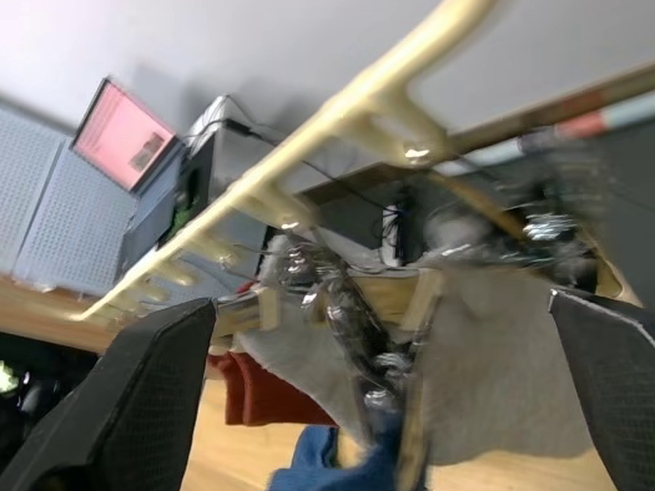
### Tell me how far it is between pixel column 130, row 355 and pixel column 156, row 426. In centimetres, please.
1.1 cm

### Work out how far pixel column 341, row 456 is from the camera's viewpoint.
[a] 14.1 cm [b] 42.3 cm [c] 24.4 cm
[b] 42.3 cm

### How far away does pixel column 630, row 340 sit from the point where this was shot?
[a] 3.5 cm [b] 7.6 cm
[b] 7.6 cm

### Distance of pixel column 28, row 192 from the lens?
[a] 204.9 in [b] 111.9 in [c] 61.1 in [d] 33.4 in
[c] 61.1 in

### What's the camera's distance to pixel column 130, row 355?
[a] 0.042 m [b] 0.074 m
[b] 0.074 m

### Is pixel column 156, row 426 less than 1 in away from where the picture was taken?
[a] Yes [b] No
[b] No

